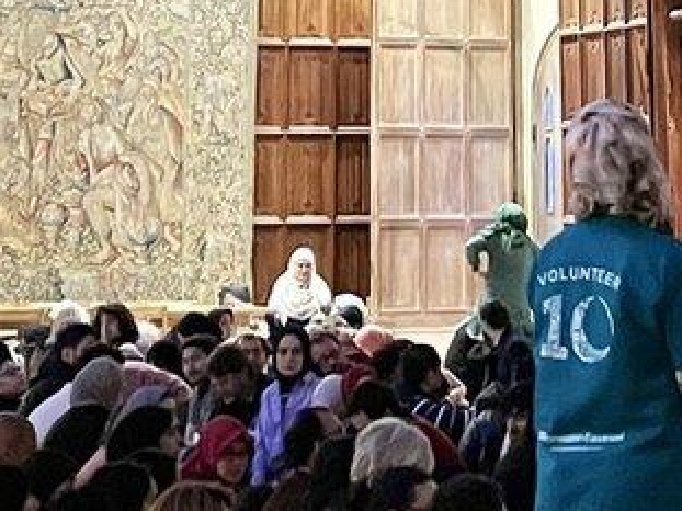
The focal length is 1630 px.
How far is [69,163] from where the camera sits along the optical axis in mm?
17088

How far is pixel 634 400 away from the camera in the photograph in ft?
13.0

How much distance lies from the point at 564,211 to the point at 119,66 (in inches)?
191

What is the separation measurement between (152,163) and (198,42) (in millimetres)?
1359

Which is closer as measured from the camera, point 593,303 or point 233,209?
point 593,303

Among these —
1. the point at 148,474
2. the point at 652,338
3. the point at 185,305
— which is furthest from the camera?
the point at 185,305

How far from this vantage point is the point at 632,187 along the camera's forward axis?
4004 millimetres

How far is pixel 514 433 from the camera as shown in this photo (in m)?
6.91

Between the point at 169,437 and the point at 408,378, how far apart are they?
2.45m

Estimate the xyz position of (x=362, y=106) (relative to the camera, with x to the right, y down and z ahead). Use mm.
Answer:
(247, -1601, 17612)

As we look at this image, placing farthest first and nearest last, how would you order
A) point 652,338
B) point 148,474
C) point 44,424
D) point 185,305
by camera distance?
point 185,305 → point 44,424 → point 148,474 → point 652,338

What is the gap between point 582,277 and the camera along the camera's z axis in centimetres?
405

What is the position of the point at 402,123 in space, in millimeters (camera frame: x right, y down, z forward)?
(659, -1393, 17322)

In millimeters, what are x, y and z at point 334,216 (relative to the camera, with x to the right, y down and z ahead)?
(-55, -420, 17505)

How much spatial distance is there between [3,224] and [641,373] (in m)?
13.7

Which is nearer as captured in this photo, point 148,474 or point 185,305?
point 148,474

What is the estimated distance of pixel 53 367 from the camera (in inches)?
374

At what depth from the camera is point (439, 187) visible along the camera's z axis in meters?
17.3

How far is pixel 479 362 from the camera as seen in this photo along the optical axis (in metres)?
10.8

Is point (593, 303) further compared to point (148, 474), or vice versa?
point (148, 474)

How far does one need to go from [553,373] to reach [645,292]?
0.37m

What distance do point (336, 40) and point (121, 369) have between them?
969 cm

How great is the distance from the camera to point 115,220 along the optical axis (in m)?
17.1
